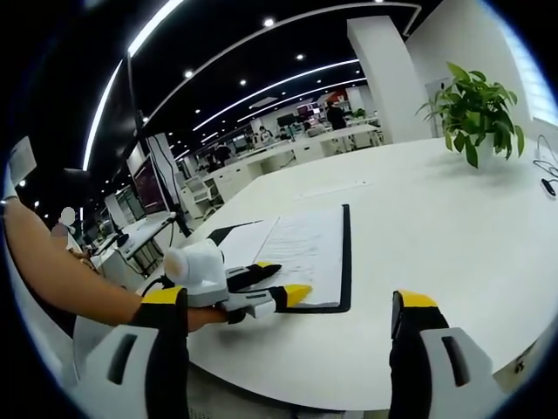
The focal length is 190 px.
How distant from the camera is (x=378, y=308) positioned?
19.7cm

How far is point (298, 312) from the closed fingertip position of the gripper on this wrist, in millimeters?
143

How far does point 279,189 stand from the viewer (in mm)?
820

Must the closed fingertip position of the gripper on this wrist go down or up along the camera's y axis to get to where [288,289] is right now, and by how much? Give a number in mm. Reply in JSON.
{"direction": "down", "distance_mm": 43}

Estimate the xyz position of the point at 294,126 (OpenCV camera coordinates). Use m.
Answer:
(0.251, -2.808, 5.426)

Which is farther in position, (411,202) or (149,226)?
(149,226)

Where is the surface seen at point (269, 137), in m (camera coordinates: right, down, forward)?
(-0.544, -2.511, 5.676)

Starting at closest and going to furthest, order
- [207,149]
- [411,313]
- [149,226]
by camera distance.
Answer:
[411,313]
[149,226]
[207,149]

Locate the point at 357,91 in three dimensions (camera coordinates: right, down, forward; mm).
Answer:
(2545, -4370, 5141)

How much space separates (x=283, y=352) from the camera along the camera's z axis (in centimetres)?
18.8

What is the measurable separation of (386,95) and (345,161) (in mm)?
2078

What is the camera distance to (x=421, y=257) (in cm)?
23.3

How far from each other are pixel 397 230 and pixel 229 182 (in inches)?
113.05

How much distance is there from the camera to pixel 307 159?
2.44 metres

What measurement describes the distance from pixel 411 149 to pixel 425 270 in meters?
0.79

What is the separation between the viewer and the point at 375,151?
2.928 ft

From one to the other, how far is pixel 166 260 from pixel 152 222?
642 millimetres

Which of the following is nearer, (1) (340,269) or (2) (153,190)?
(1) (340,269)

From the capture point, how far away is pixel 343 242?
34.5cm

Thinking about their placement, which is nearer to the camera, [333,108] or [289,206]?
[289,206]

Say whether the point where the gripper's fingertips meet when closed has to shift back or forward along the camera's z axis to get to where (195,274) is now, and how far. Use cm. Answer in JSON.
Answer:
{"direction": "forward", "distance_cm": 5.2}

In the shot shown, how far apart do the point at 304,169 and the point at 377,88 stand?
2.20 m

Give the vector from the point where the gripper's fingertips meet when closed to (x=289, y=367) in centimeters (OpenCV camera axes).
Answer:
(0.0, 12.3, 4.1)

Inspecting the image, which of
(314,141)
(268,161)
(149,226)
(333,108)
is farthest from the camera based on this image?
(333,108)

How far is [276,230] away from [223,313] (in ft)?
0.94

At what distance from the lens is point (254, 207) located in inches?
28.84

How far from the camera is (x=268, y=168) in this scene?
3470 millimetres
